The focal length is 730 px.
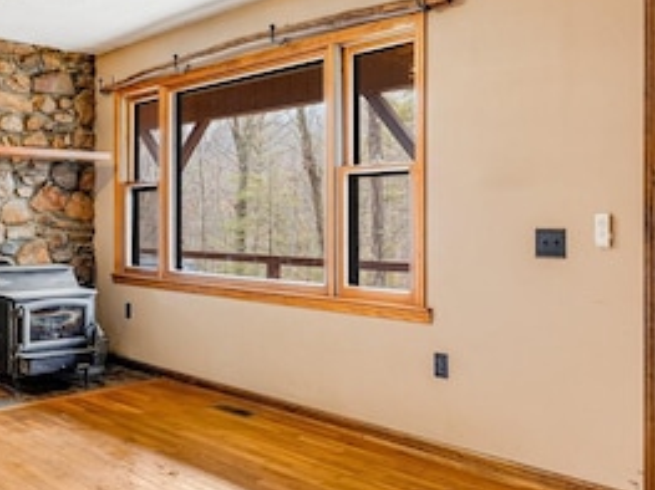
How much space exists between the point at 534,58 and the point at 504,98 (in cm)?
20

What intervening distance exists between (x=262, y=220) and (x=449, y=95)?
1.72 meters

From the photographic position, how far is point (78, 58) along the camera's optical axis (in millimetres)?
5567

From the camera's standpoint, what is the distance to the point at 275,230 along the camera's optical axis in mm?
4813

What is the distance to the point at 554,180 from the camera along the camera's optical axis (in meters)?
3.25

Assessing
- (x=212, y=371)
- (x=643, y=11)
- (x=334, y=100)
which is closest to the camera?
(x=643, y=11)

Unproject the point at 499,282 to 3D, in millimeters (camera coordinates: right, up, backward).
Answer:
(728, -164, -3415)

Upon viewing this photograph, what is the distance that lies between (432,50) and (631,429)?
72.8 inches

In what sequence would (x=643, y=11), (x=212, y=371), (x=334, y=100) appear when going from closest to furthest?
1. (x=643, y=11)
2. (x=334, y=100)
3. (x=212, y=371)

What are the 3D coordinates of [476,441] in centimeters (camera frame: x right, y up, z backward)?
(65, -89, -349)

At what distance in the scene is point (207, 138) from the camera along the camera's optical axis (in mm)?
5068

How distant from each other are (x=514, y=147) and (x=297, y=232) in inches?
67.3

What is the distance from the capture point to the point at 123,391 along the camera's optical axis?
4.68 m

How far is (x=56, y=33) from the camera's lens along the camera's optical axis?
4946 millimetres

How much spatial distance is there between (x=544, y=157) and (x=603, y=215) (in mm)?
345

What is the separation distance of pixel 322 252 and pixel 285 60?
1.16 m

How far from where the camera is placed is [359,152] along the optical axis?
4.08m

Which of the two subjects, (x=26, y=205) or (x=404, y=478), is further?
(x=26, y=205)

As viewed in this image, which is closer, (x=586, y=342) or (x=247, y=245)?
(x=586, y=342)

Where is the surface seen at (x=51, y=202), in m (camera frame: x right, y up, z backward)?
(-2.17, 0.33, -5.46)

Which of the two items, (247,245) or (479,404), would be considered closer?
(479,404)

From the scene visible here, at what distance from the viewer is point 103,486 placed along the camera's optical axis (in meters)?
3.03

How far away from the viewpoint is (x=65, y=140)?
5.49m
